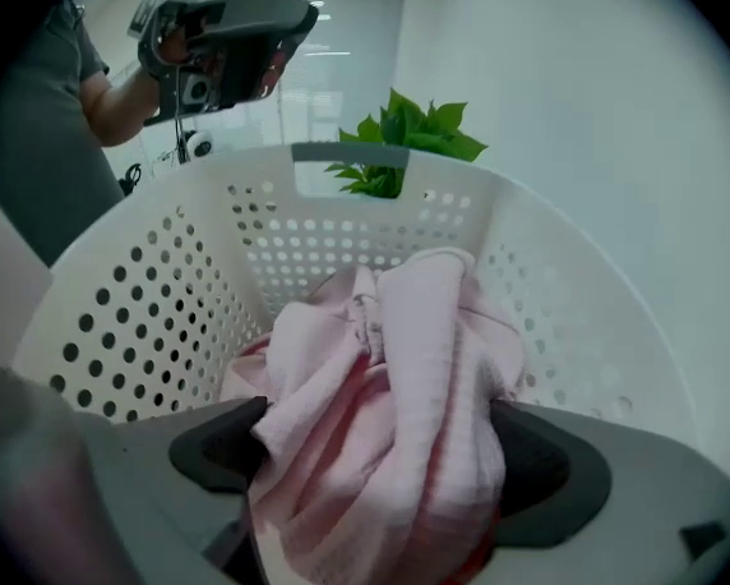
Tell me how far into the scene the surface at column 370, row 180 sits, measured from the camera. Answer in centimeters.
about 35.5 centimeters
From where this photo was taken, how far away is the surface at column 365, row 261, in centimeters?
about 14.6 centimeters
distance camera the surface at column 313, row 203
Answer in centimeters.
about 14.6 centimeters
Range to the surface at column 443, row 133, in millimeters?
about 272 millimeters
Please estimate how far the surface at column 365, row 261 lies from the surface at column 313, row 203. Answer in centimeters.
about 6.3 centimeters
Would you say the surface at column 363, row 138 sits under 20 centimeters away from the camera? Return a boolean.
false
